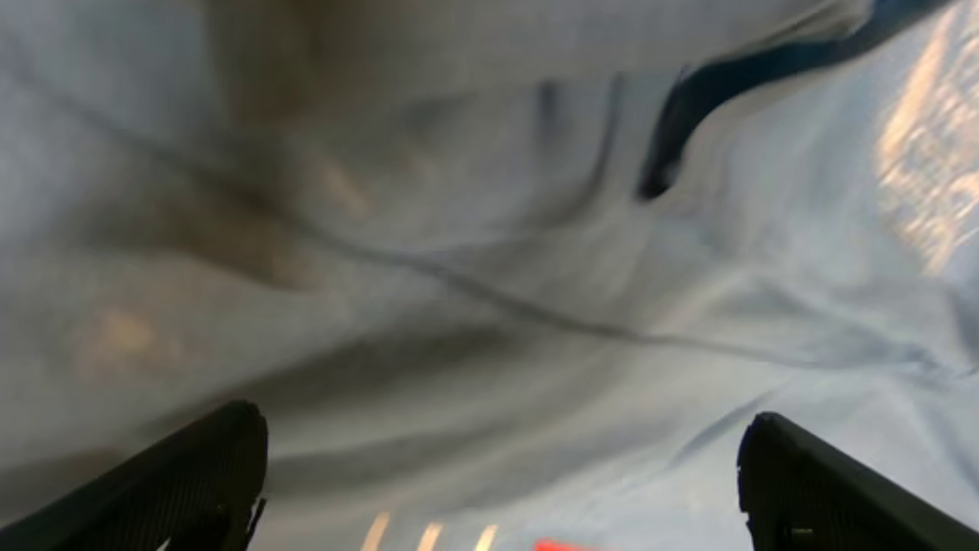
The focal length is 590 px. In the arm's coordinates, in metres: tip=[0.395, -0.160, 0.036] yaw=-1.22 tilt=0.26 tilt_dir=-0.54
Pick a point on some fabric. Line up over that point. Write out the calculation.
Fabric: pixel (293, 122)
Spot straight below the gripper: (466, 321)
Gap right in the picture ≈ -0.033 m
Gap up in the picture ≈ 0.046 m
Picture right, in the arm's axes = (cos(yaw), sin(yaw)) = (cos(-1.22), sin(-1.22)) = (0.344, -0.939)
Picture up, in the arm's axes = (-sin(yaw), cos(yaw)) = (0.939, 0.344)
Move = gap right * picture right + gap up * picture up = -0.033 * (0.344, -0.939) + 0.046 * (0.939, 0.344) = (0.032, 0.047) m
Goal = tip + move = (0.395, -0.160) + (0.032, 0.047) = (0.427, -0.113) m
Length of the move = sqrt(0.032^2 + 0.047^2) = 0.057 m
Already lined up (within 0.02 m)? 0.057 >= 0.02, so no
